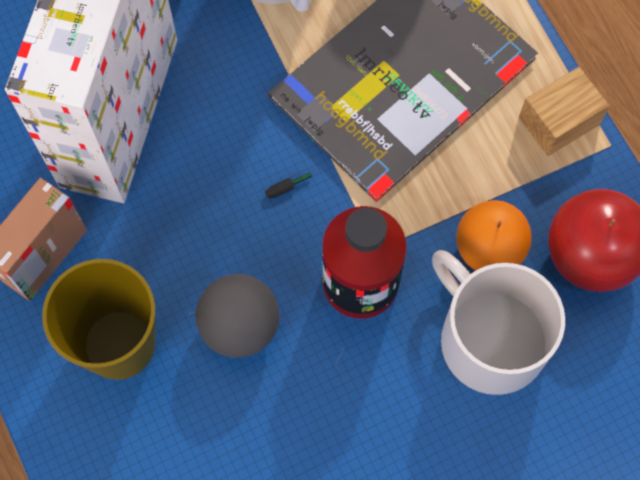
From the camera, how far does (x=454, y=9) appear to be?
1.102 m

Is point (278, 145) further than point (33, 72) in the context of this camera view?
Yes

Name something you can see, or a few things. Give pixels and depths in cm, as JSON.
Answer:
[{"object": "cup", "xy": [102, 318], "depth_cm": 102.1}, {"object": "plug", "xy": [284, 186], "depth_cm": 105.1}]

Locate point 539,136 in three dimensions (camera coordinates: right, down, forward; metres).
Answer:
(0.187, -0.088, 1.061)

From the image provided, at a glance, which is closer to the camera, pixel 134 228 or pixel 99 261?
pixel 99 261

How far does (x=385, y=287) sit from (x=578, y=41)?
0.957 metres

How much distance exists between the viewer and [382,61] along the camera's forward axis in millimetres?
1086

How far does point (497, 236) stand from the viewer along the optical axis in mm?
988

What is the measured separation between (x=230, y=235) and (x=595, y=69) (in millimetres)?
903

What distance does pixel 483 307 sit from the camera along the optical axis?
40.27 inches

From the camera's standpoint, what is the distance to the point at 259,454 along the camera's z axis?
98.9 cm

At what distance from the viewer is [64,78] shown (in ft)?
2.889

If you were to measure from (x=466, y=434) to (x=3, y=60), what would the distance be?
1.696 ft

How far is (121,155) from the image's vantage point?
1009 millimetres

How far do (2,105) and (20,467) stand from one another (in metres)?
0.667

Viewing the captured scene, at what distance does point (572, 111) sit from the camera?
1.039 metres

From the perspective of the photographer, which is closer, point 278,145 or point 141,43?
point 141,43

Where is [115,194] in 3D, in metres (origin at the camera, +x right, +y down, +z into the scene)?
(-0.171, -0.038, 1.039)
